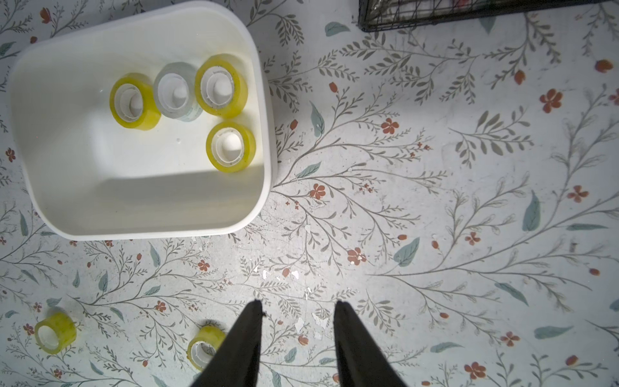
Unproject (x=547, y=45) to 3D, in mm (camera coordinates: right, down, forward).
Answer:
(204, -111, 179)

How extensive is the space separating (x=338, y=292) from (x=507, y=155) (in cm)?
20.3

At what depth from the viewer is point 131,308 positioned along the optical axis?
11.59 inches

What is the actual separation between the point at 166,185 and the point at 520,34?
0.367m

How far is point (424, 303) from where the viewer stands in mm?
227

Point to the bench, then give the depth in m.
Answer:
[435, 201], 0.211 m

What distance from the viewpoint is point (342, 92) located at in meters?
0.211

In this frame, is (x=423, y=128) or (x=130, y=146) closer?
(x=423, y=128)

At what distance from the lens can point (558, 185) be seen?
0.629ft

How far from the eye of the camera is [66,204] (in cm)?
22.8

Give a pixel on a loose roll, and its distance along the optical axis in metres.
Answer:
[63,322], 0.309 metres

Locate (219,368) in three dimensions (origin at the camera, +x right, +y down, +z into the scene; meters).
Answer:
(-0.023, 0.046, 0.060)

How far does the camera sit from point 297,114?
221mm

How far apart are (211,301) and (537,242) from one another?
1.147 feet

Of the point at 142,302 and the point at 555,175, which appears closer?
the point at 555,175

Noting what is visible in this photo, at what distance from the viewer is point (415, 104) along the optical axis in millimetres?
202

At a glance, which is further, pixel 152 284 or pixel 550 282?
pixel 152 284

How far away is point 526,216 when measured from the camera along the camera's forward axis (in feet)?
0.654

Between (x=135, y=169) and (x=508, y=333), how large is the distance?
17.18 inches
